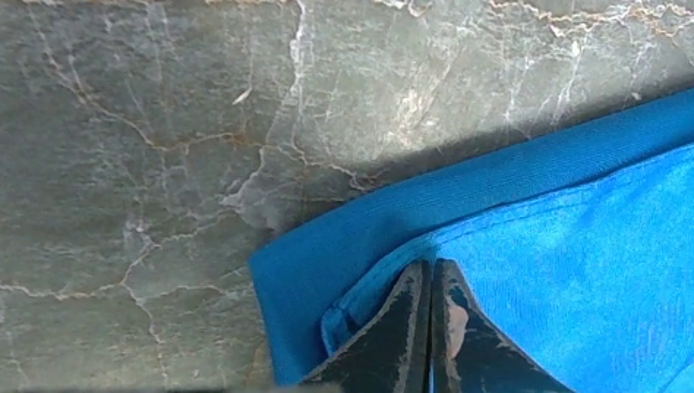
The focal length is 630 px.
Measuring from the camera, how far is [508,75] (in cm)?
13.7

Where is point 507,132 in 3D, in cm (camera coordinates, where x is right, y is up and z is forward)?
(3.8, 1.5, 14.5)

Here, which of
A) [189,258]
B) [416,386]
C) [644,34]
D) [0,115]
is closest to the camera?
[416,386]

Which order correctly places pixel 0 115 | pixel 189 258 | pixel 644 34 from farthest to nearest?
pixel 644 34
pixel 189 258
pixel 0 115

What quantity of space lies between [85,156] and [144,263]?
0.075ft

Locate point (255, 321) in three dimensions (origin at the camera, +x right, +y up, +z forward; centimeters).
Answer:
(-1.9, -2.6, 13.7)

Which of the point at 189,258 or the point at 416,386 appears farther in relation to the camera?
the point at 189,258

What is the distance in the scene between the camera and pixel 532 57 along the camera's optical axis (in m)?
0.138

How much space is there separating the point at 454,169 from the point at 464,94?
1.7 centimetres

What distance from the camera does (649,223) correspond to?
0.552ft

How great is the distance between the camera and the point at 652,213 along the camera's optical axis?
0.167 m

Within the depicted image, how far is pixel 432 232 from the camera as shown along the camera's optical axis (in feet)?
0.451

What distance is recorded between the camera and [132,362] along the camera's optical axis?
12.9 centimetres

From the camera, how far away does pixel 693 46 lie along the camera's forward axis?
160mm

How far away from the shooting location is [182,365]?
0.441ft

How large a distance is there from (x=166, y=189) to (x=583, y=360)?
0.451 feet

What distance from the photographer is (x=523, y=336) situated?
17.0 cm

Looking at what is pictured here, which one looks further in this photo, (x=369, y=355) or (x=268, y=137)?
(x=268, y=137)

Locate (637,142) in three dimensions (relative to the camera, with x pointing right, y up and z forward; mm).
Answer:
(75, 14, 154)

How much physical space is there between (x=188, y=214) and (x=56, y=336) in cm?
3.1

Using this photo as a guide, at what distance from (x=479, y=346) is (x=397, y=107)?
0.055m

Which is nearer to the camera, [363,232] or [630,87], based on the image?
[363,232]

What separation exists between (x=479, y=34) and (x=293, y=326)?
7.1 centimetres
